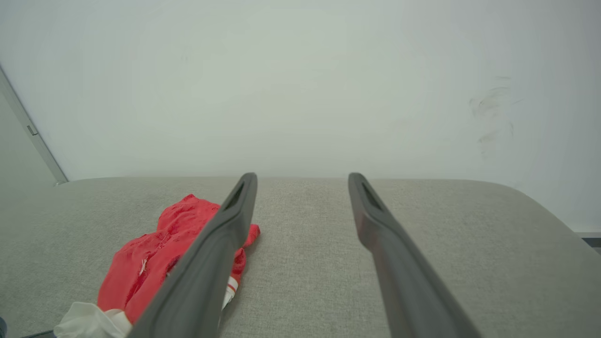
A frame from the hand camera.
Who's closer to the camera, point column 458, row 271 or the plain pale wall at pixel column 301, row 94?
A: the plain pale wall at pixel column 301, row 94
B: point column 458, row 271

B

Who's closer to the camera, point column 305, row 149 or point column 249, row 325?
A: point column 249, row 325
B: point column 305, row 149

A

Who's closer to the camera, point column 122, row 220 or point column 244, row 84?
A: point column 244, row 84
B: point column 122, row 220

B

